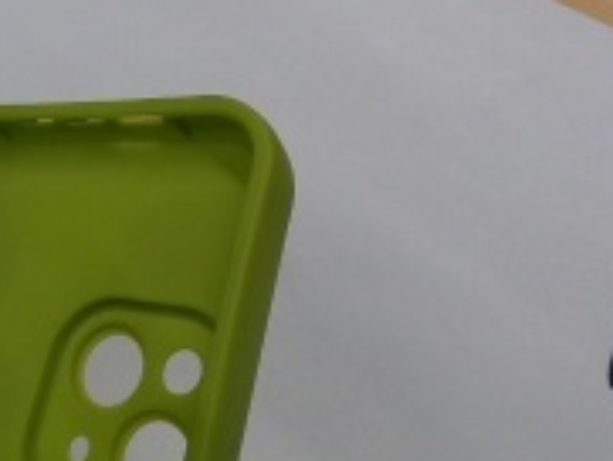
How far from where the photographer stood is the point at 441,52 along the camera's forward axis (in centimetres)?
41.1

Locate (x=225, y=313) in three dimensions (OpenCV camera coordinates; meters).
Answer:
(-0.013, 0.013, 0.112)

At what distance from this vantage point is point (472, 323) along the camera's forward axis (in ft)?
0.957

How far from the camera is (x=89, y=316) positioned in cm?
12.8

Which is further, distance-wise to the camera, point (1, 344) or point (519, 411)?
point (519, 411)

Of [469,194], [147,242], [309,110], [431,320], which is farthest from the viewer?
[309,110]

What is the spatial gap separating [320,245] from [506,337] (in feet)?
0.266

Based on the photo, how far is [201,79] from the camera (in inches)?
15.44

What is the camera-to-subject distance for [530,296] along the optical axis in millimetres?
301

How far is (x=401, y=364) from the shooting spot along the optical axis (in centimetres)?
27.8

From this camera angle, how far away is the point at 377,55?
409mm

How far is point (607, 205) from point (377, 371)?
0.441 ft

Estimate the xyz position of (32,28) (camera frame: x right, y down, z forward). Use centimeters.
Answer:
(-16.6, -12.2, 42.5)

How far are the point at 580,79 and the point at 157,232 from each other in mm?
322

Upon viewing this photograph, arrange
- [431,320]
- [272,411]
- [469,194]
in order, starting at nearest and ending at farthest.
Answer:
[272,411]
[431,320]
[469,194]

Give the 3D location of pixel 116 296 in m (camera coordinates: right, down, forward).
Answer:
(-0.034, 0.012, 0.127)

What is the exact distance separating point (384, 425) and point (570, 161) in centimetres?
16.4

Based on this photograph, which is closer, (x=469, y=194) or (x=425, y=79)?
(x=469, y=194)

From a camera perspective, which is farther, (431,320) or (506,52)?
(506,52)

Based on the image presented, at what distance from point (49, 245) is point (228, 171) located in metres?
0.039

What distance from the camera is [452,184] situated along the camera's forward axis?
0.342 meters

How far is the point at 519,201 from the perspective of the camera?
0.335 metres

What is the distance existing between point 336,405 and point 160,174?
0.155 metres
